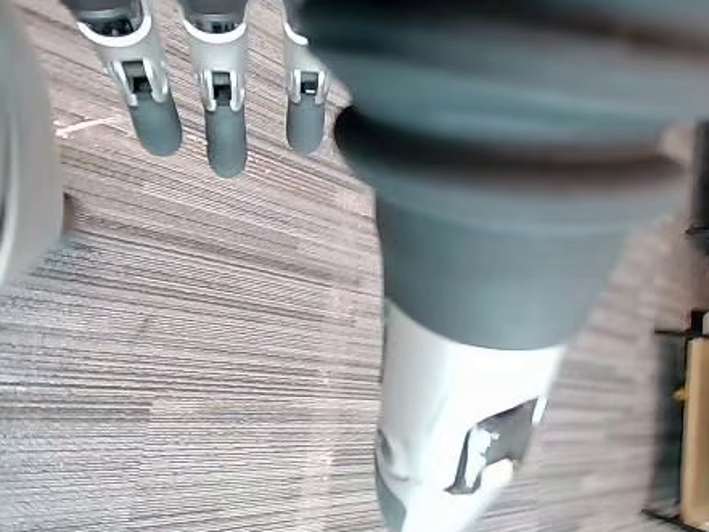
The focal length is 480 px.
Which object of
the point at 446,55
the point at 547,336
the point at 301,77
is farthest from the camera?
the point at 301,77

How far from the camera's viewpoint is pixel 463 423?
76mm

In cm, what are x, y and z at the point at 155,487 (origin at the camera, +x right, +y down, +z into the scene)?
(-24.0, 26.6, 56.6)

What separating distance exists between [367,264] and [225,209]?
26.0 cm

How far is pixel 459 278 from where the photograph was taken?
63 millimetres

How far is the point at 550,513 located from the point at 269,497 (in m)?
0.767

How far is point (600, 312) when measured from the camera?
4.244ft

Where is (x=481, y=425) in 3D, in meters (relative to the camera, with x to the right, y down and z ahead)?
(0.019, 0.024, 0.076)

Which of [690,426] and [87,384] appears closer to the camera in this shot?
[87,384]

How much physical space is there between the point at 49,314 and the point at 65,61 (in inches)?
10.68

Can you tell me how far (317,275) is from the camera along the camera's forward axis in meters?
0.721

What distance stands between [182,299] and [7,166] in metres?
0.507

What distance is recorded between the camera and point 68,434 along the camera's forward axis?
50.1 centimetres

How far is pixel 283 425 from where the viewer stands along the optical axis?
0.688 meters

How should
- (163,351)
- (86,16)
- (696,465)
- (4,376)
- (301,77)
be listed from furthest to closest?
(696,465)
(163,351)
(4,376)
(301,77)
(86,16)

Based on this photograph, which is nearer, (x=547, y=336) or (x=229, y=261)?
(x=547, y=336)

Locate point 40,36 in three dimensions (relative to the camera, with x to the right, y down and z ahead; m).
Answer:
(-0.330, -0.242, 0.475)

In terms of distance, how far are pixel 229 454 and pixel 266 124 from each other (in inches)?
17.62

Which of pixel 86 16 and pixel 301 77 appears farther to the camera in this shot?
pixel 301 77

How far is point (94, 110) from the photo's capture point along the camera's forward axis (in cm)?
50.9

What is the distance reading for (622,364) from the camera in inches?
54.27

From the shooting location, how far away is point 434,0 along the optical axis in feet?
0.152

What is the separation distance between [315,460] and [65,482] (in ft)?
1.128
